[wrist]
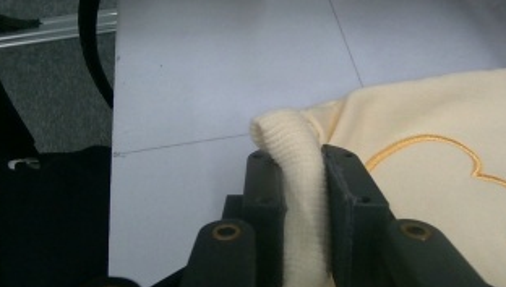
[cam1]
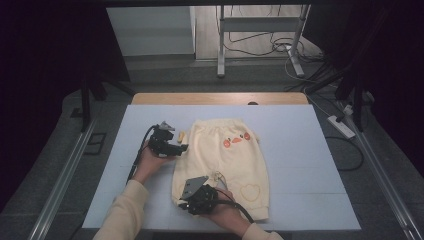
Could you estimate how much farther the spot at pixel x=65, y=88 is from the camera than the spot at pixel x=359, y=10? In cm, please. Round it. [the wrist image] 80 cm
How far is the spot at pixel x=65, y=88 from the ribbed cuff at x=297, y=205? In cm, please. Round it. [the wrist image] 105 cm
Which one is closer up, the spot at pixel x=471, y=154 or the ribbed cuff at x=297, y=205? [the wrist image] the ribbed cuff at x=297, y=205
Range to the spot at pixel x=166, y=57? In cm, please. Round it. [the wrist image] 17 cm
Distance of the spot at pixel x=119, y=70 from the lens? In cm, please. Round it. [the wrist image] 16 cm
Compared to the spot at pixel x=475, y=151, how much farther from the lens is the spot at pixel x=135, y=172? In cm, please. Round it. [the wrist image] 3 cm
